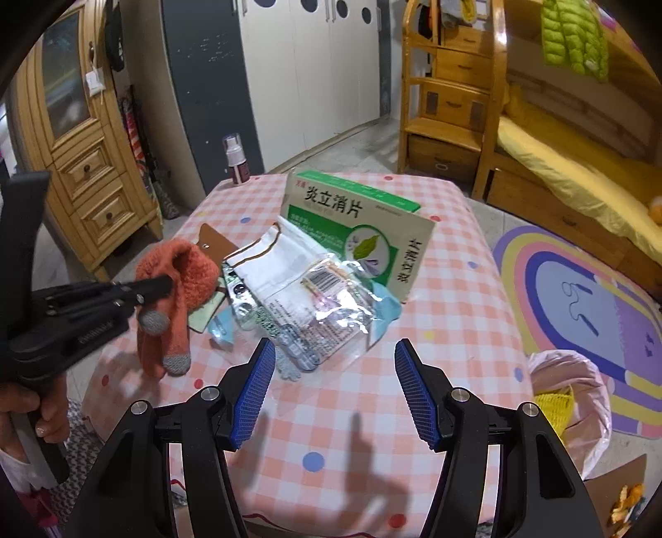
The green box is roughly 7.5cm across.
The photo places the small spray bottle at a depth of 38.4cm.
